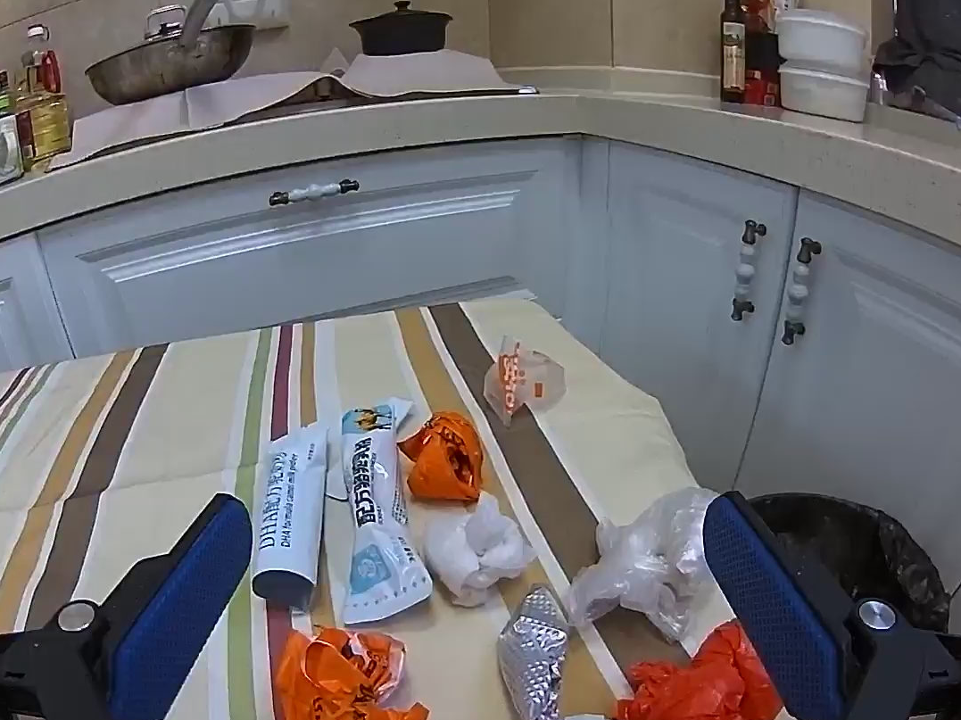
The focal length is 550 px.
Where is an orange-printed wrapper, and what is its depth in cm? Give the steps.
Pixel: (523, 382)
Endpoints: (504, 424), (541, 352)
Apparent size = sqrt((541 - 504)^2 + (424 - 352)^2) = 81 px
True size ≈ 5.1 cm
Distance from the camera = focal length * true size / apparent size = 550 * 5.1 / 81 = 34.6 cm
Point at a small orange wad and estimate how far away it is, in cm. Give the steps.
Pixel: (444, 458)
Endpoints: (441, 411), (441, 503)
Apparent size = 503 - 411 = 92 px
True size ≈ 4.8 cm
Distance from the camera = focal length * true size / apparent size = 550 * 4.8 / 92 = 28.7 cm
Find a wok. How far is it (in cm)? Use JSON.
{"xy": [170, 61], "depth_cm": 66.1}
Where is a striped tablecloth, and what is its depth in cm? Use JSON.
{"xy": [32, 467], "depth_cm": 30.1}
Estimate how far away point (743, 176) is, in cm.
54.6
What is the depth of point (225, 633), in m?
0.207
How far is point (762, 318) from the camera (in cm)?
57.4
